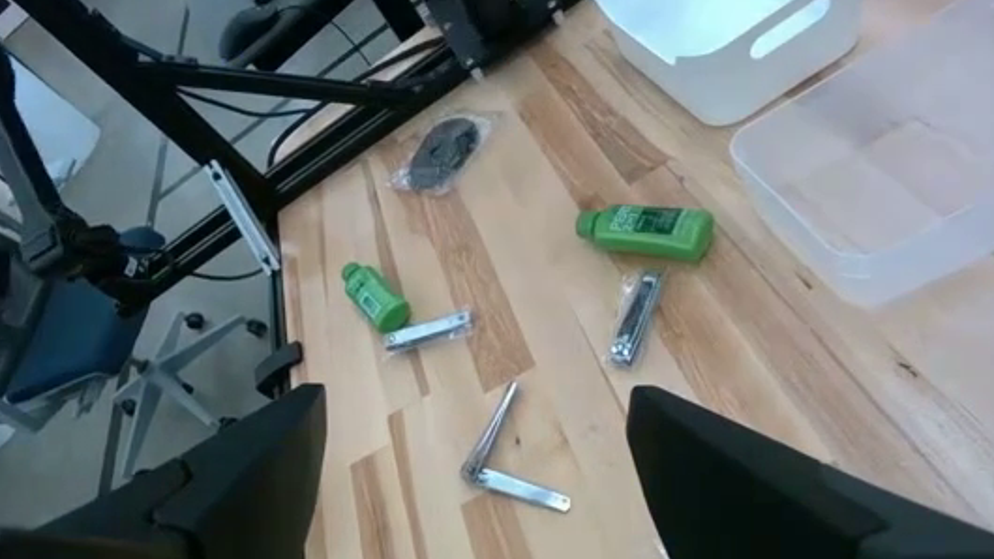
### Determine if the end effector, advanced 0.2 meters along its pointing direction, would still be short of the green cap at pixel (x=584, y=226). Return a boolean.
True

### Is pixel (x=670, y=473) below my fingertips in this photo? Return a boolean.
True.

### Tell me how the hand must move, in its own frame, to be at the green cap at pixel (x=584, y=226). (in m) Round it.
It's 0.12 meters right, 0.06 meters down and 0.38 meters forward in the gripper's frame.

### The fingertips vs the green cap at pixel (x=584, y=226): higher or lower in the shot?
The fingertips are lower in the shot.

